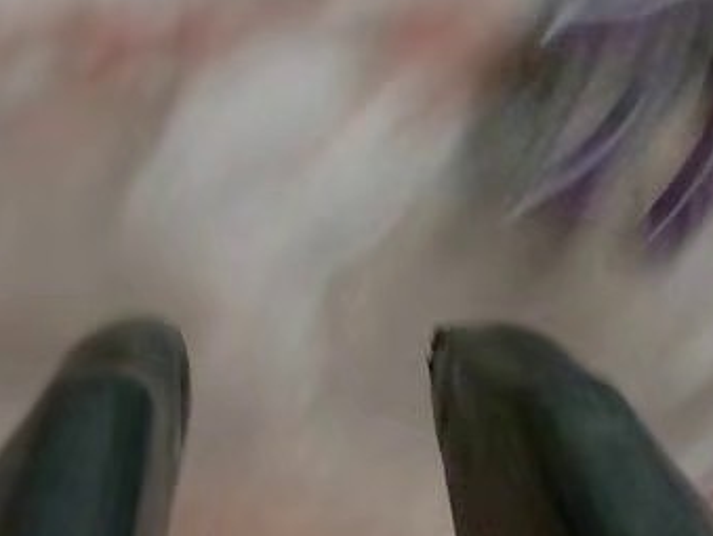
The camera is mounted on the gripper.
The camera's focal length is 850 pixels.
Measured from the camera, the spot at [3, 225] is 13.2 cm away.
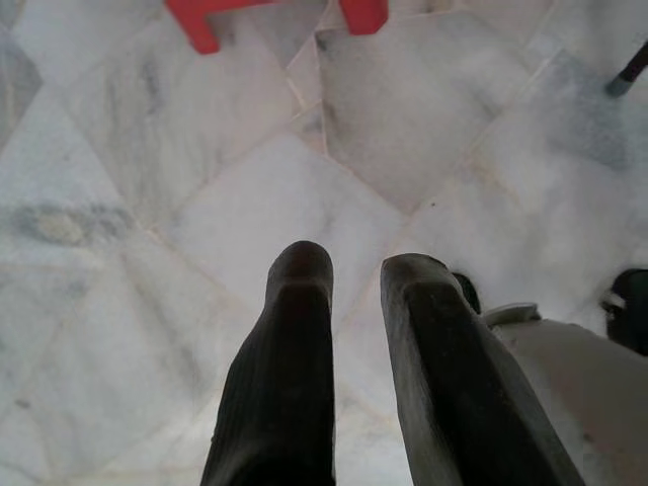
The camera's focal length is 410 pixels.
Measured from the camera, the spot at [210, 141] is 69.7 cm away.
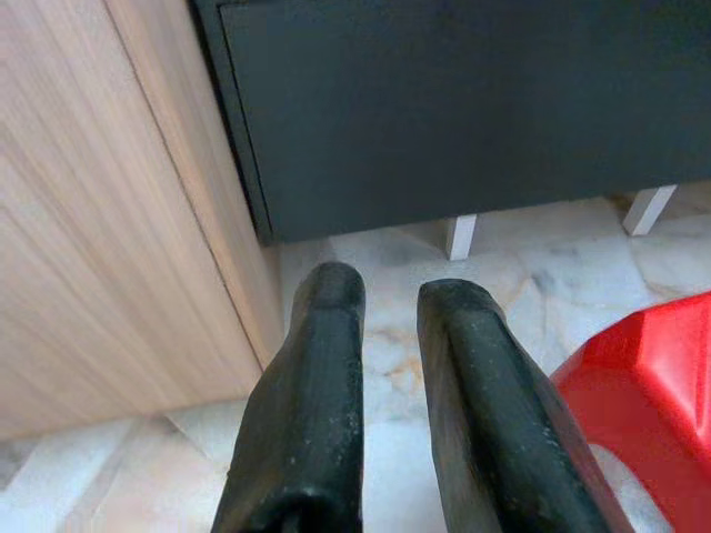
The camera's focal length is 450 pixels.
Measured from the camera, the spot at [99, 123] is 30.6 cm away.
